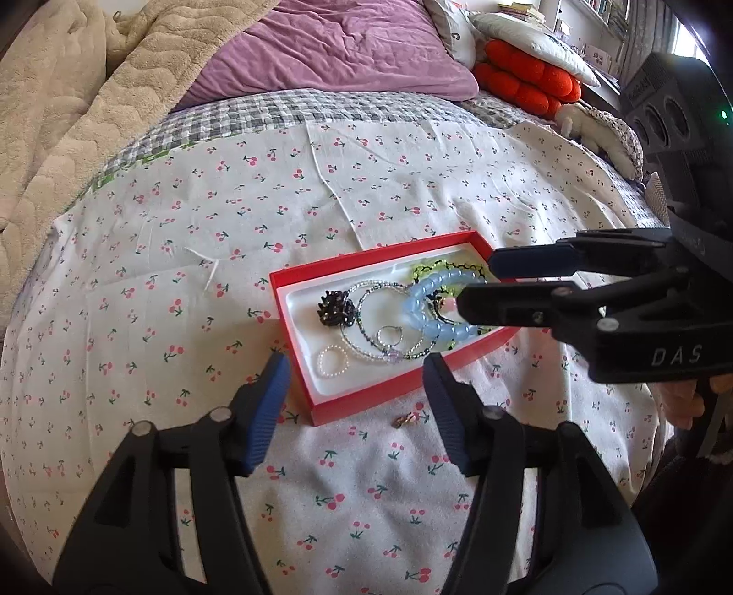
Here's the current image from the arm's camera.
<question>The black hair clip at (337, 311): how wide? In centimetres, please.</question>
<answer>Close to 2.4cm.</answer>
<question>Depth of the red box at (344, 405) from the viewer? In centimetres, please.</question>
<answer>The camera is 15.0cm from the red box at (344, 405).</answer>
